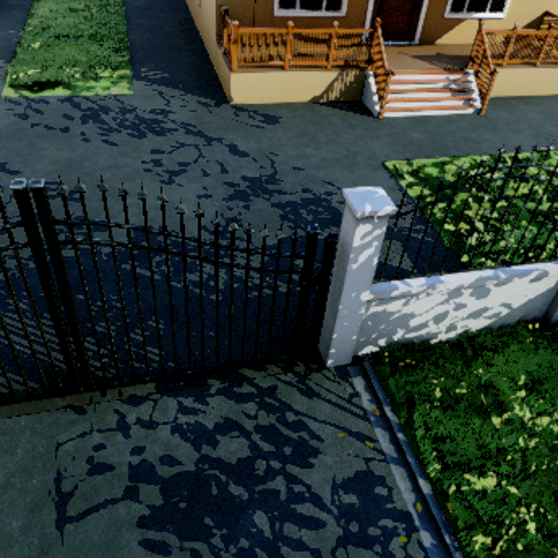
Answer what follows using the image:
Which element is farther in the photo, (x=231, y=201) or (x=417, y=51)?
(x=417, y=51)

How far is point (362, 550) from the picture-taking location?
5.14 m

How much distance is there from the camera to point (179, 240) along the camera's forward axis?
28.1ft

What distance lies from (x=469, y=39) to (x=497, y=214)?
325 inches

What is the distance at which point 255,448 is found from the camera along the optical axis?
19.2ft

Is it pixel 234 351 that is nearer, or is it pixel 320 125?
pixel 234 351

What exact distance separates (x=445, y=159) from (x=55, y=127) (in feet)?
28.0

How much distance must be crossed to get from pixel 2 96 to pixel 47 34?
14.5 feet

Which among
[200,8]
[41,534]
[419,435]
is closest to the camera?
[41,534]

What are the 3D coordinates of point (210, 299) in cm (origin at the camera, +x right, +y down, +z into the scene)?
(-101, 29, 762)

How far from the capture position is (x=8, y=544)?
4941mm

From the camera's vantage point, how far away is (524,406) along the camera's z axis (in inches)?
248

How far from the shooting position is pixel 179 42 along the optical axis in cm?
1573

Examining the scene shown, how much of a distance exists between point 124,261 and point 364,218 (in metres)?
4.34

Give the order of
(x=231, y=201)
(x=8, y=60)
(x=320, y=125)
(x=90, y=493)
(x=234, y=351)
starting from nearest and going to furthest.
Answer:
(x=90, y=493)
(x=234, y=351)
(x=231, y=201)
(x=320, y=125)
(x=8, y=60)

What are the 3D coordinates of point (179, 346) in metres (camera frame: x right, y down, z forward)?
(-1.33, 0.89, 6.92)

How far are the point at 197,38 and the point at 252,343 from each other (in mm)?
12628

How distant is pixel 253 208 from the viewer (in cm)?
944

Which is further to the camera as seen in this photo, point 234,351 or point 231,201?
point 231,201

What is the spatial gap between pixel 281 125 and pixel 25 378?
8.28 metres

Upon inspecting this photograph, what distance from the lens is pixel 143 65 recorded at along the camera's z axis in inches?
557

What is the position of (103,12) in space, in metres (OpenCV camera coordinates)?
(-5.98, -9.08, 17.48)

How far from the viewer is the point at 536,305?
733 cm
